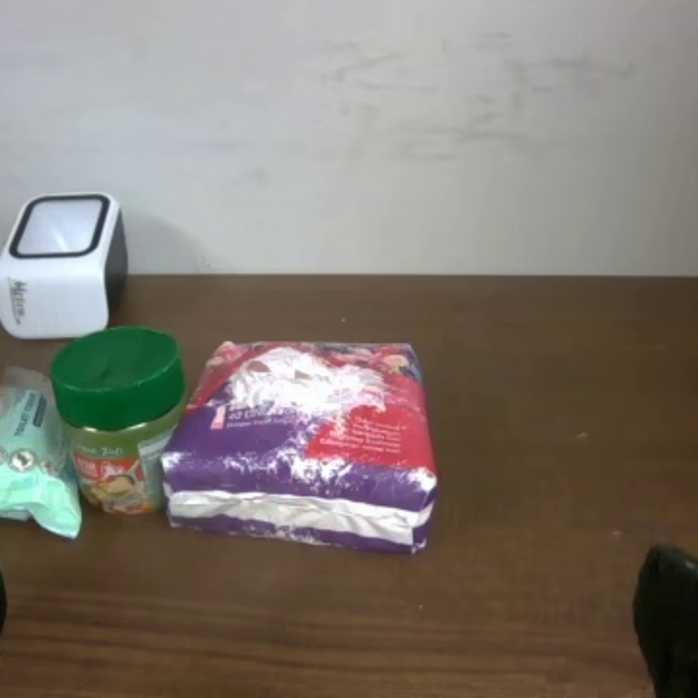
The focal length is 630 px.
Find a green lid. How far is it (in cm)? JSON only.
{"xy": [117, 377], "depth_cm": 30.8}
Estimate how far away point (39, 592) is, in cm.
30.0
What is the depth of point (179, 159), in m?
0.587
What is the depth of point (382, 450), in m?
0.300
